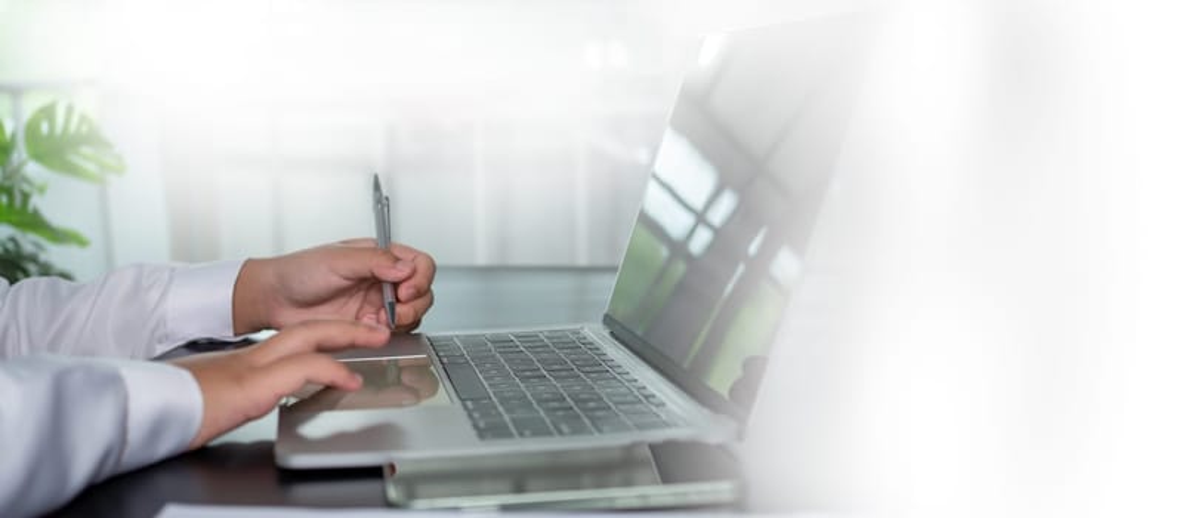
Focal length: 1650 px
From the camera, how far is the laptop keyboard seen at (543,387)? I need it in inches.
36.6 inches
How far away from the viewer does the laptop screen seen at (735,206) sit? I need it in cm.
97.2 centimetres
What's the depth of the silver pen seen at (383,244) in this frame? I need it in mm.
1168 millimetres
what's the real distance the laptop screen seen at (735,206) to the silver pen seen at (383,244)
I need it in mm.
305 millimetres
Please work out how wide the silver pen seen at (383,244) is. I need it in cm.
0.8 centimetres
